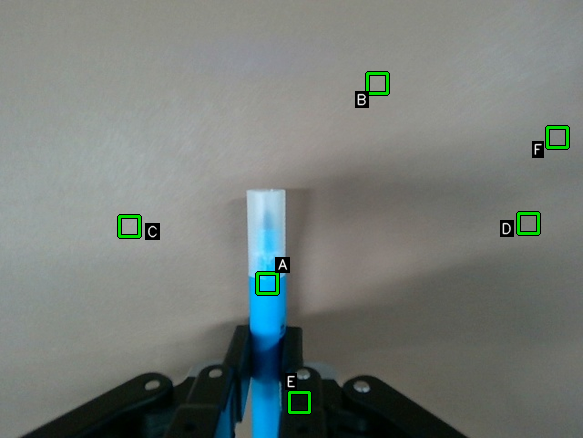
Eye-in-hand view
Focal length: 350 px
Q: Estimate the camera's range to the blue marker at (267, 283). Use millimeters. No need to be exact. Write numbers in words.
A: One hundred thirty-nine millimetres
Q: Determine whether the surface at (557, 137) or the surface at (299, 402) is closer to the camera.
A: The surface at (299, 402)
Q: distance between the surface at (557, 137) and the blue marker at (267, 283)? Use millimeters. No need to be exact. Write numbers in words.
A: One hundred forty millimetres
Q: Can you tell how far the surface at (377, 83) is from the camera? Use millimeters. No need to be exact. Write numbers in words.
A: One hundred fifty-three millimetres
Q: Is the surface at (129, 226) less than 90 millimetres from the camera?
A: Nope
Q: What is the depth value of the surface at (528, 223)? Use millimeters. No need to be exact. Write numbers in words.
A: One hundred fifty-eight millimetres
